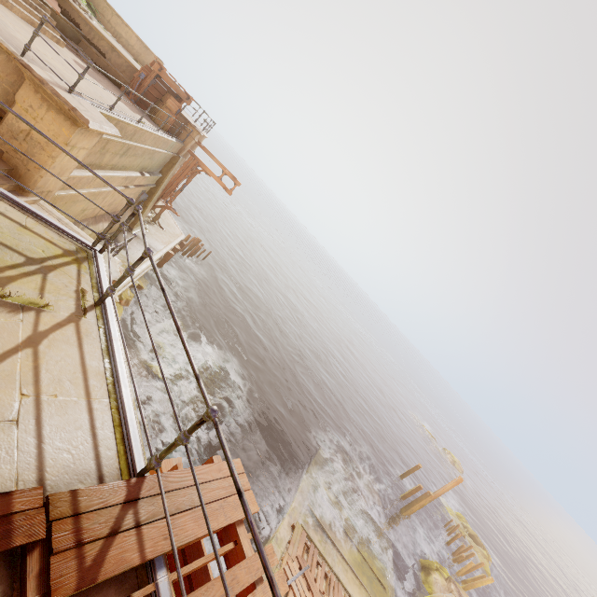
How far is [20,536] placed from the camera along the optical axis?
5.82 feet

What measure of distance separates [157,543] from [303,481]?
52.3ft

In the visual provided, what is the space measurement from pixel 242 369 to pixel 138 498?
19626 mm

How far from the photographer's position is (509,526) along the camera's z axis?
5741cm

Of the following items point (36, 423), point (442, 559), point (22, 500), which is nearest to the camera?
point (22, 500)

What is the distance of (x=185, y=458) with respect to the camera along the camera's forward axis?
12227mm

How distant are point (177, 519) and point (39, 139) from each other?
8219 millimetres

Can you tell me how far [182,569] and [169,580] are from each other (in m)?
0.13

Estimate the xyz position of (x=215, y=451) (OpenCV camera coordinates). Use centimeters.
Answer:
(-387, 710, 1382)

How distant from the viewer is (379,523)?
68.3ft

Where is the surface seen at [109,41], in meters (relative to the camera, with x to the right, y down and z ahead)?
(-7.84, -10.67, 12.39)

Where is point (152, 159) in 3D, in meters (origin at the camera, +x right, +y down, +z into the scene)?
(-7.08, -6.72, 14.48)

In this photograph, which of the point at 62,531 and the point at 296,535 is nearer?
the point at 62,531

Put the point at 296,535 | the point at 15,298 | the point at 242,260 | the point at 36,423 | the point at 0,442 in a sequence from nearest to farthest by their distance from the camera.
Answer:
the point at 0,442, the point at 36,423, the point at 15,298, the point at 296,535, the point at 242,260

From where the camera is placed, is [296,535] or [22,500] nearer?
[22,500]

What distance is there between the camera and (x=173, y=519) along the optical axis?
8.25 ft

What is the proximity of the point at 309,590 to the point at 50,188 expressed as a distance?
15167 mm

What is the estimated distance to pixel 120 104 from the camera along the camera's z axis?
11.4 m

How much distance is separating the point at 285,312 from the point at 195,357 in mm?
24967

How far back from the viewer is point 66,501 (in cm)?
206

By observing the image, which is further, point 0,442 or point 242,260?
point 242,260

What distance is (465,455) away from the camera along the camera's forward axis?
7931 centimetres

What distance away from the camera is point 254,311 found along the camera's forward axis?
32.4 meters
